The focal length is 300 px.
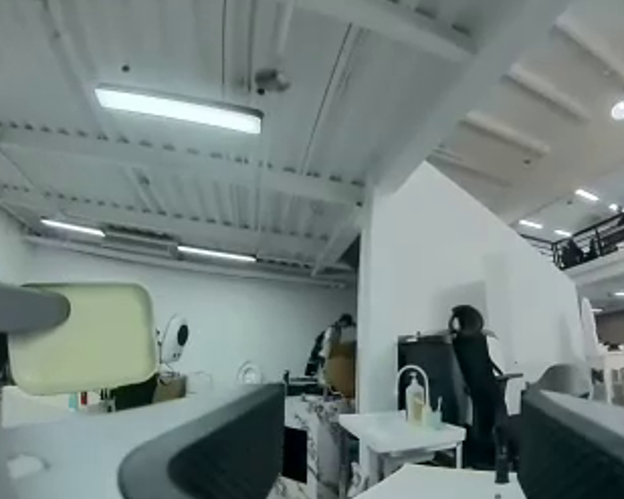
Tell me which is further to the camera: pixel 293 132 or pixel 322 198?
pixel 322 198

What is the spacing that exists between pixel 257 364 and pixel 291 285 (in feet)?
4.975

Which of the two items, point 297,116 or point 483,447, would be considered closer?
point 483,447

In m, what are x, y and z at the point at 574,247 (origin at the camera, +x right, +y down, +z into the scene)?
(6.140, -0.001, 5.469)

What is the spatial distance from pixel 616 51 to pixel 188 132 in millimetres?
7113

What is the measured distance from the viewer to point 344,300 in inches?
228.25

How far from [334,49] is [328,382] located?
3161mm

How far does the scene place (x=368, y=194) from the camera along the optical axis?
2800 millimetres

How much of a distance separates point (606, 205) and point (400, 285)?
7.730m

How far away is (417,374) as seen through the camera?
5.507 ft

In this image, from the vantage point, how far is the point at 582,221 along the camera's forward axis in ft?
20.602

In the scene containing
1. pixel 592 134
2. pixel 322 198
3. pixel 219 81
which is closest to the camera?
pixel 219 81

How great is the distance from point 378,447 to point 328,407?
1.132m

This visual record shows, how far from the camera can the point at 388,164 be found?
2.408m

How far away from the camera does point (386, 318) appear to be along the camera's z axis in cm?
236.0

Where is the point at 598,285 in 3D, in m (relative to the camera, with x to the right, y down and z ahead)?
(6.295, 0.912, 4.840)

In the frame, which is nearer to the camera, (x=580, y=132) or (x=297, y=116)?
(x=297, y=116)

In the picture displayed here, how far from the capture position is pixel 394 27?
50.48 inches

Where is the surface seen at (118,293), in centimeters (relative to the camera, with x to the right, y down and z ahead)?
(-16.6, 3.7, 25.3)

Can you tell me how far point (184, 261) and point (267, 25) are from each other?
446.5 centimetres

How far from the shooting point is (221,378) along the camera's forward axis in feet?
16.571

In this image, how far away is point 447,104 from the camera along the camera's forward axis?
1606 mm

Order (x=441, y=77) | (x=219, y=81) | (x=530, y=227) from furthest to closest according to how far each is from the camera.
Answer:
1. (x=530, y=227)
2. (x=219, y=81)
3. (x=441, y=77)
